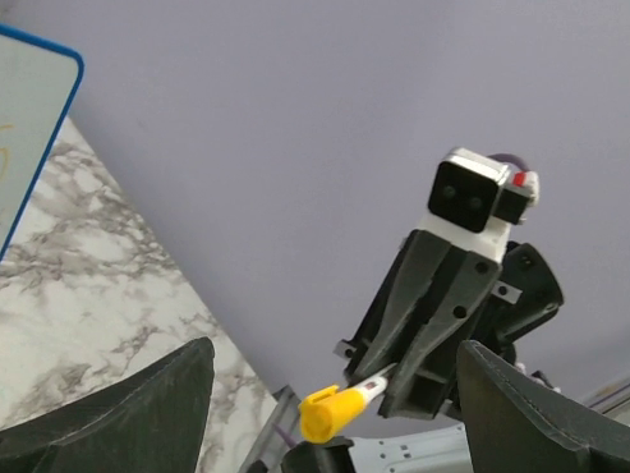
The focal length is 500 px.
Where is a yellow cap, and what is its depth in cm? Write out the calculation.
Pixel: (329, 412)
Edges: (314, 394), (342, 427)
Size in the image = √((342 - 314)² + (427 - 394)²) = 43 px
True size ≈ 1.4 cm
Distance from the camera = focal length · true size / size in the image = 500 · 1.4 / 43 = 16.3 cm
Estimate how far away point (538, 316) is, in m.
0.38
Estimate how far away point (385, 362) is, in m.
0.25
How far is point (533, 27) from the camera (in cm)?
68.8
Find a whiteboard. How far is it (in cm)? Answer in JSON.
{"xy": [10, 82], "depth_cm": 33.3}
